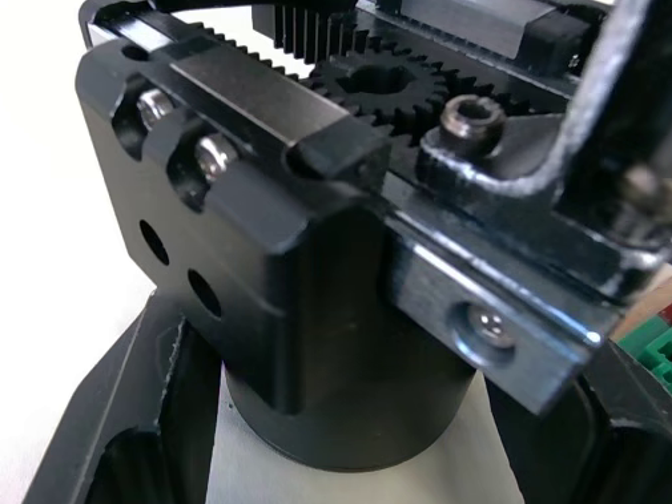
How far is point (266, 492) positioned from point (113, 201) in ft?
0.181

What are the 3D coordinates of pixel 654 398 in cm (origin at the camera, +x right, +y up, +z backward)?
(3.8, -1.7, -6.5)

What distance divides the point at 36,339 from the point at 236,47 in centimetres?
7.3

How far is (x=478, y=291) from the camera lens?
0.052 metres

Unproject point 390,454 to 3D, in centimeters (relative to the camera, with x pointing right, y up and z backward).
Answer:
(0.8, -3.1, -8.3)

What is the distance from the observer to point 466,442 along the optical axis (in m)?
0.097

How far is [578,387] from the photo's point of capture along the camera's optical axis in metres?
0.067

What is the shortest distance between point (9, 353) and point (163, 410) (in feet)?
0.189

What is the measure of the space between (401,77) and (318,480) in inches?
2.64

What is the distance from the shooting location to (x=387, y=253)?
5.6cm

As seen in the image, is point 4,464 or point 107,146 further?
point 4,464

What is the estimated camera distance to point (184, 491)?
66 millimetres

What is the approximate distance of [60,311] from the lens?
0.104 meters

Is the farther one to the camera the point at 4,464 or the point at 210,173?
the point at 4,464

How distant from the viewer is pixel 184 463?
0.214 ft

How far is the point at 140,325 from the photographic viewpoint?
2.75 inches

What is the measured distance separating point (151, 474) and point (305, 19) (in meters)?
0.064

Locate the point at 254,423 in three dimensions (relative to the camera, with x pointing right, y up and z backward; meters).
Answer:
(-0.013, -0.028, -0.086)

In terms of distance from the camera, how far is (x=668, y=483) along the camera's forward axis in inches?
2.36

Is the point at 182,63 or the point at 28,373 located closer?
the point at 182,63

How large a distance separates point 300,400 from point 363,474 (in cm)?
3.8
